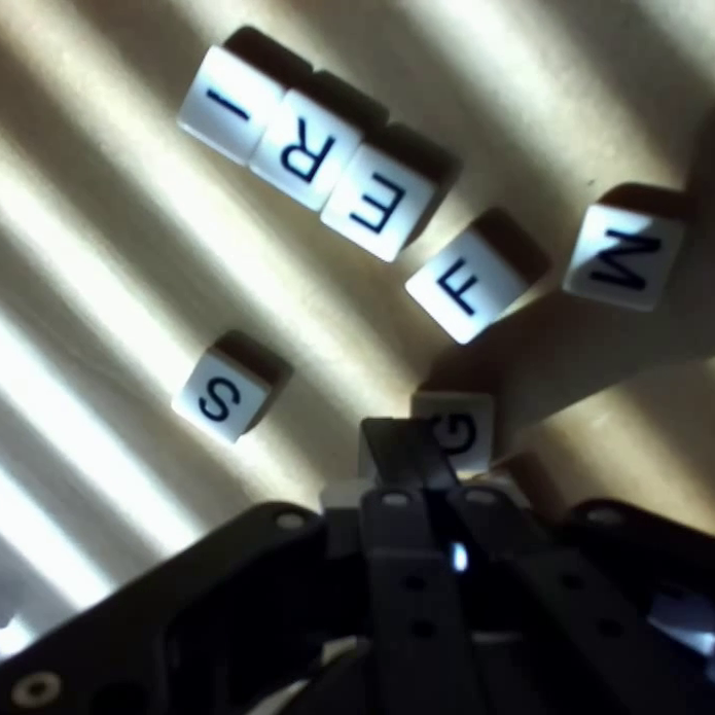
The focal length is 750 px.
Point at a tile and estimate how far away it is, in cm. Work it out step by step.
Position in the image: (233, 99)
Edge pixels: (204, 142), (252, 66)
Apparent size = sqrt((252 - 204)^2 + (142 - 66)^2) = 90 px
True size ≈ 1.8 cm
Distance = focal length * true size / apparent size = 750 * 1.8 / 90 = 15.0 cm
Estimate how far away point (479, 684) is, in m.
0.08
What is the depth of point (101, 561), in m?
0.21
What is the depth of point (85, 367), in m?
0.19
